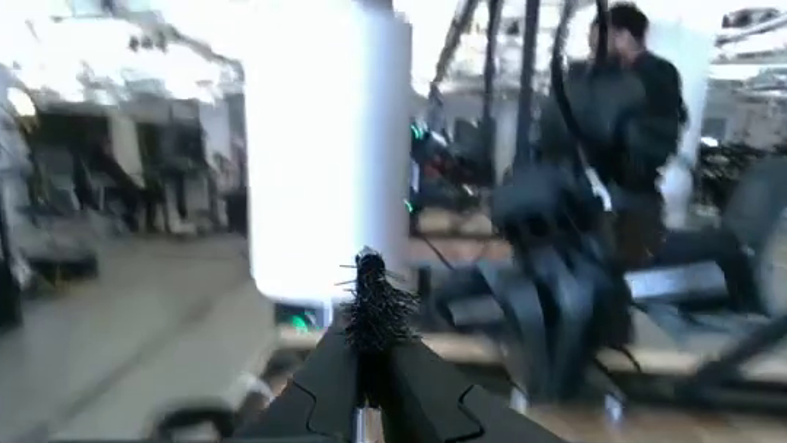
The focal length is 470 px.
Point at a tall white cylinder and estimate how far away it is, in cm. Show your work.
Pixel: (321, 146)
Endpoints: (248, 161), (407, 161)
Span in the image = 407 − 248 = 159 px
Physical span ≈ 14.7 cm
Depth = focal length × physical span ÷ span in the image = 470 × 14.7 ÷ 159 = 43.5 cm
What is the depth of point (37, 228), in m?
3.806
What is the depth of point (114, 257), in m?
4.464
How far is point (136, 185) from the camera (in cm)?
433.7
